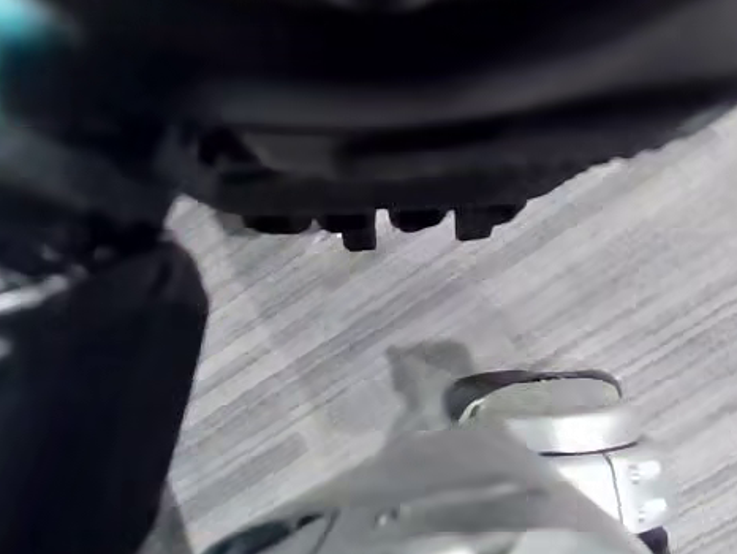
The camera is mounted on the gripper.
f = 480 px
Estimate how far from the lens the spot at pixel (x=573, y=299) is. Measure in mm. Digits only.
568
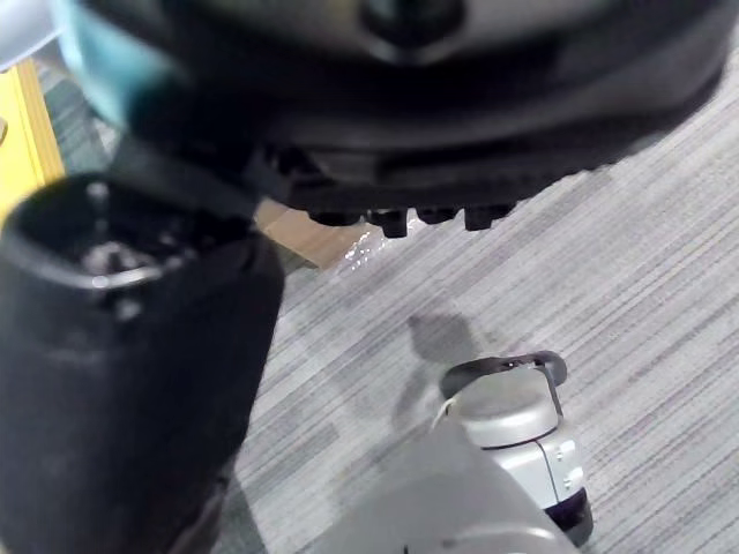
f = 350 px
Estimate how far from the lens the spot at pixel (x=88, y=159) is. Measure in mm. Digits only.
848
